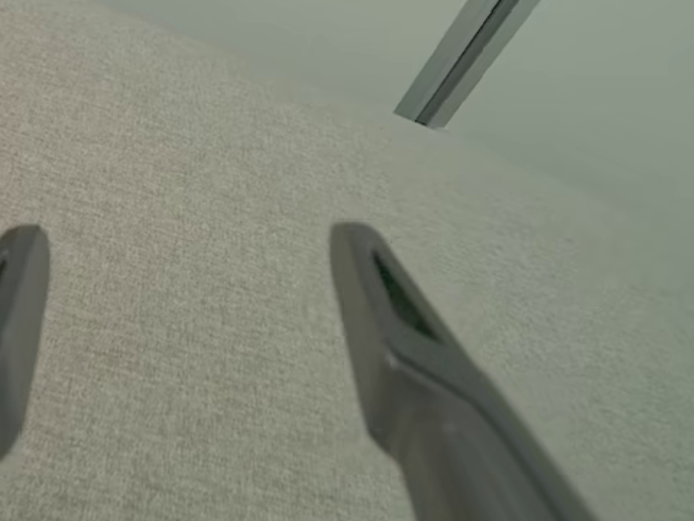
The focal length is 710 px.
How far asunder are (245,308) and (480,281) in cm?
13.0

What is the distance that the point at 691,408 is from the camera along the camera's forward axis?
1.150 feet

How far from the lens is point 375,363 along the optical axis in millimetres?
86

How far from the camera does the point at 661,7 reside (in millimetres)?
742

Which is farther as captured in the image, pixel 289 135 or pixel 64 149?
pixel 289 135

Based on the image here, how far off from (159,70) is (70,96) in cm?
6.7

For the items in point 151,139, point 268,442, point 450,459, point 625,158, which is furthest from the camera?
point 625,158

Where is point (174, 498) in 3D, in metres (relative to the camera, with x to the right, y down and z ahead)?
(-0.046, 0.063, 0.188)

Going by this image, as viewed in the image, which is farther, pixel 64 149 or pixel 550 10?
pixel 550 10

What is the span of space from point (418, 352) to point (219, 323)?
0.528 feet

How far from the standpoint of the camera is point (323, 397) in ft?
0.779

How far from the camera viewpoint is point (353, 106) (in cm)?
42.2

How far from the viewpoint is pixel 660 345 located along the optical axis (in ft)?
1.247

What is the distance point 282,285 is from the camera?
10.42 inches

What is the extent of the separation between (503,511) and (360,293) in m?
0.032

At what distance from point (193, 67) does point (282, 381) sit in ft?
0.657

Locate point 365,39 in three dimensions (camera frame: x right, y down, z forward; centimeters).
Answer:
(1.9, -22.3, 71.4)

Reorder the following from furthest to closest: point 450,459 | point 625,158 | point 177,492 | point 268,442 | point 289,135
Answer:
point 625,158
point 289,135
point 268,442
point 177,492
point 450,459

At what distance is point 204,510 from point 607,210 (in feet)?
1.253

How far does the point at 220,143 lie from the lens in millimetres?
314

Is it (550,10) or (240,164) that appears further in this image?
(550,10)

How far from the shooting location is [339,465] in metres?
0.223

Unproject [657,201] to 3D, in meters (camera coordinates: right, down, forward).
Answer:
(0.358, -0.071, 0.904)
